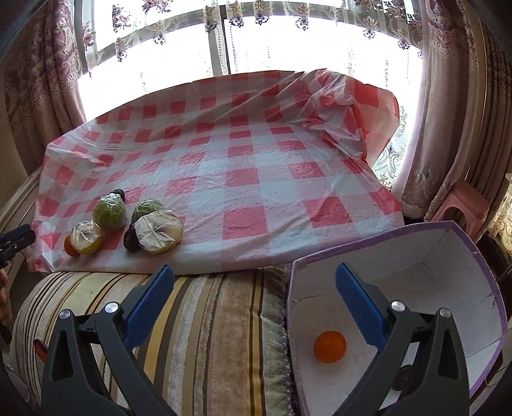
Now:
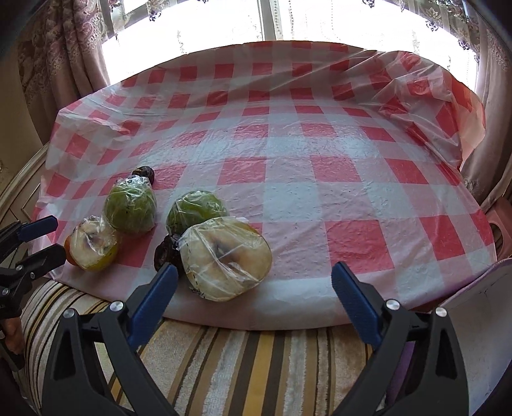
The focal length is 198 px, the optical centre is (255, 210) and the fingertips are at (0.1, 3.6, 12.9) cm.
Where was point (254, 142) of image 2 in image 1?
[192, 166]
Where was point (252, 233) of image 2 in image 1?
[173, 217]
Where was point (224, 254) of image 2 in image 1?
[157, 228]
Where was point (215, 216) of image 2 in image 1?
[155, 210]
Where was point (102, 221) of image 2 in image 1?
[91, 222]
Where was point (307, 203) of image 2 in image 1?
[215, 201]
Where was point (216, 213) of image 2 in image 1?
[157, 209]
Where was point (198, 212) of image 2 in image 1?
[147, 210]
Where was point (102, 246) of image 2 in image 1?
[92, 237]
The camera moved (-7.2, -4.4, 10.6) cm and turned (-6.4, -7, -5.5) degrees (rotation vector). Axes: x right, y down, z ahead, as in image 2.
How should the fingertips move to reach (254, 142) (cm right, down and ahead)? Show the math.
In image 1: (192, 166)
Lens distortion: too large to triangulate
Depth by eye ≈ 28.6 cm
Right of the camera ≈ -0.1 cm
Down from the camera ≈ -10.3 cm
From the fingertips = (right, down, depth) − fingertips = (-0.1, -10.3, 28.6) − (0.1, 3.6, 12.9) = (-0.2, -13.9, 15.7) cm
Between the fingers? no
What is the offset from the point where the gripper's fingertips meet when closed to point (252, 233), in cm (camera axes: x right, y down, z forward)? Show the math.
In image 1: (173, 217)
Lens distortion: too large to triangulate
Depth by eye ≈ 14.4 cm
Right of the camera = (x − centre x) × depth / focal length = (252 − 255) × 14.4 / 198 = -0.2 cm
Down from the camera = (y − centre y) × depth / focal length = (233 − 210) × 14.4 / 198 = 1.7 cm
From the fingertips = (right, down, depth) − fingertips = (-0.2, 1.7, 14.4) − (0.1, 3.6, 12.9) = (-0.3, -1.9, 1.5) cm
Between the fingers? no
